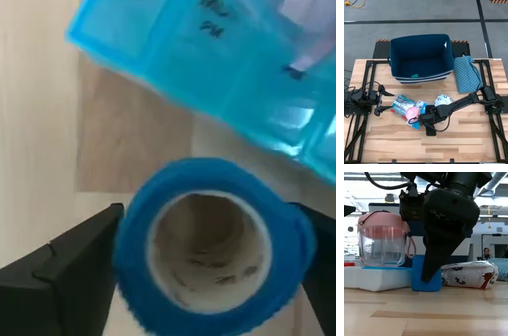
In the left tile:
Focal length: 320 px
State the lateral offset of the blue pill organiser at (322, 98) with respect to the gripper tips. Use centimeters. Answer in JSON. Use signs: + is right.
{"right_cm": 3.2}

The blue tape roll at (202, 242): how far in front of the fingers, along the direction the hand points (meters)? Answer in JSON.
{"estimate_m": 0.009}

